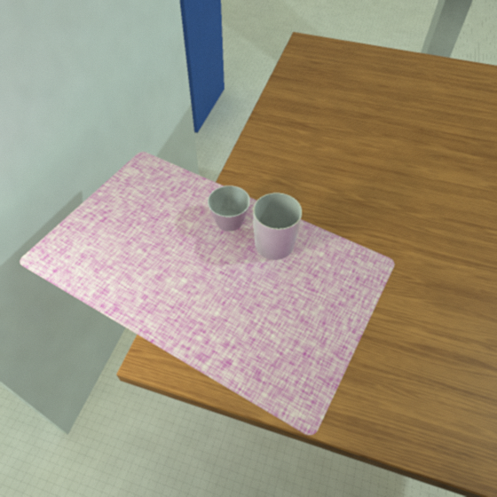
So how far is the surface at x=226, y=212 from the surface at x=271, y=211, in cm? approx. 10 centimetres
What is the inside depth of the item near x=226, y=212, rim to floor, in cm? approx. 5 centimetres
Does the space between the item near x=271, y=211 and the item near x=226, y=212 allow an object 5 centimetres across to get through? no
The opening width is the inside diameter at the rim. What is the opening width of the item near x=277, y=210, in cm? approx. 8 centimetres
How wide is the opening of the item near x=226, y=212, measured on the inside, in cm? approx. 7 centimetres
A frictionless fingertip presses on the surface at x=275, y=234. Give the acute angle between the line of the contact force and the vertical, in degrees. approx. 89 degrees
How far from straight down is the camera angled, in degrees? approx. 37 degrees
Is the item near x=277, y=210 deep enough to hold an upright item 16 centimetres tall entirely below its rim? no
